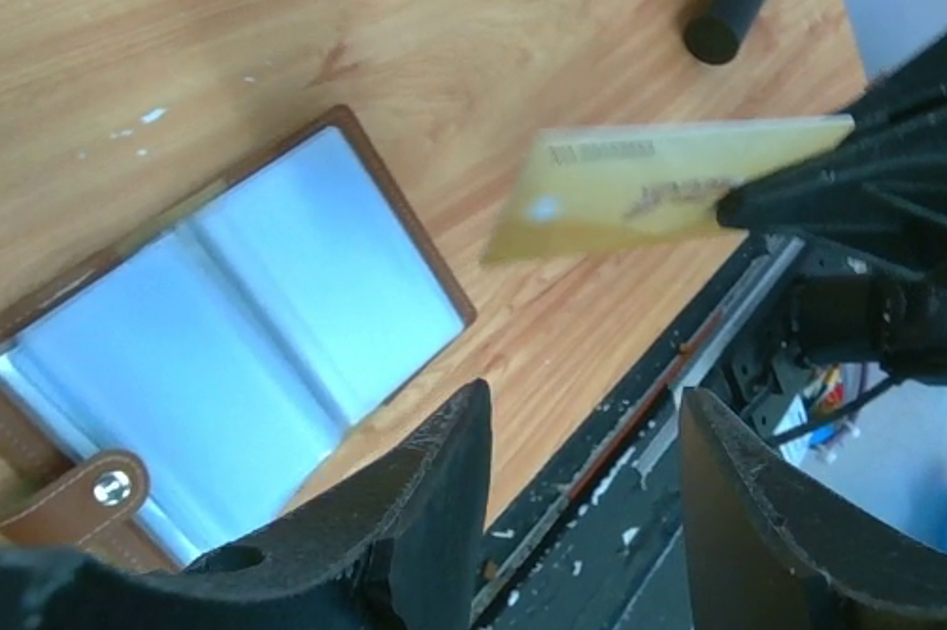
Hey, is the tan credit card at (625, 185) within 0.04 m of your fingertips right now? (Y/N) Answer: N
